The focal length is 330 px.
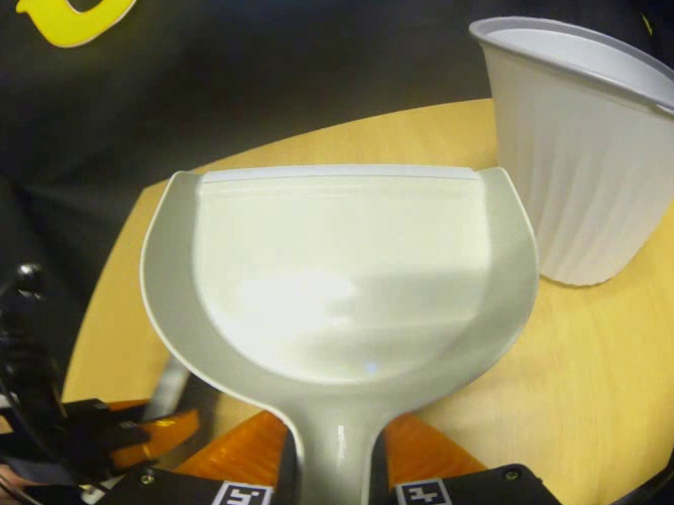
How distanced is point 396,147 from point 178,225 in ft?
1.216

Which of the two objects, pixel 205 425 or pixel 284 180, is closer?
pixel 284 180

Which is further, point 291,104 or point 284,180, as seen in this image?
point 291,104

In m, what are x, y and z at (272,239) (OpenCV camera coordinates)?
(-0.033, -0.008, 0.170)

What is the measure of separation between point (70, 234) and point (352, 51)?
0.691 meters

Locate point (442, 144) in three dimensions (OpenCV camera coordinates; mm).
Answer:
(149, -178, 437)

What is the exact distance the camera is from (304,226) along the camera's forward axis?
0.563 ft

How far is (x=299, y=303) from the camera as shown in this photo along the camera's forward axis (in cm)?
15.8

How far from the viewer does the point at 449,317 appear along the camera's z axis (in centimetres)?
15.1

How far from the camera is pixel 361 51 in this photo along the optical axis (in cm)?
41.8

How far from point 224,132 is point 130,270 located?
29.7 cm

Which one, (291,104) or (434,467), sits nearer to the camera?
(434,467)

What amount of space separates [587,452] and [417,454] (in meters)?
0.218

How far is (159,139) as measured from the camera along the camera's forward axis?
48.6 cm

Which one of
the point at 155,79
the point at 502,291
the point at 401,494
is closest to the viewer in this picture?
the point at 401,494

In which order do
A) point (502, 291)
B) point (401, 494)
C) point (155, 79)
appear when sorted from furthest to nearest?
1. point (155, 79)
2. point (502, 291)
3. point (401, 494)

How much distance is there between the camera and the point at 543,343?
0.239 m

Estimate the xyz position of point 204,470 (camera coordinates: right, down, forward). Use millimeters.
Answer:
(-40, 73, 73)

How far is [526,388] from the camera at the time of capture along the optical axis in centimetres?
21.9

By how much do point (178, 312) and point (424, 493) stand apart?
12.9 centimetres

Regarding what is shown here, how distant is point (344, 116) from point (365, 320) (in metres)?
0.480

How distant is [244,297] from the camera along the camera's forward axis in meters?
0.159

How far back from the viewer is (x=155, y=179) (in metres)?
0.560
